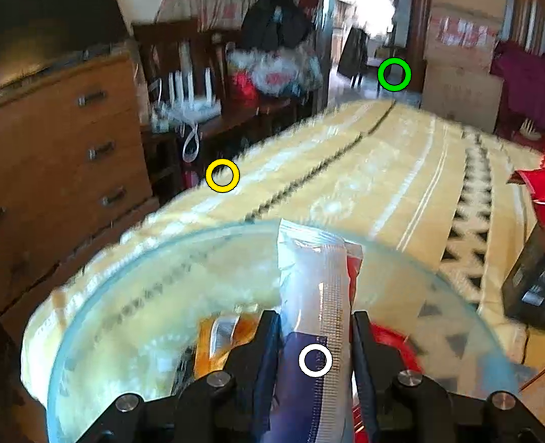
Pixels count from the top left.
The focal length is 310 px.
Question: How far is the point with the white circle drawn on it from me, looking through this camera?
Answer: About 92 mm.

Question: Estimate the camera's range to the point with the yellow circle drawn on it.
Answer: Looks like 643 mm.

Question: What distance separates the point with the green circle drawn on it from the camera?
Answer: Roughly 3793 mm.

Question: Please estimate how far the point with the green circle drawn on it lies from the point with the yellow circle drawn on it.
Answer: About 4130 mm, straight-line.

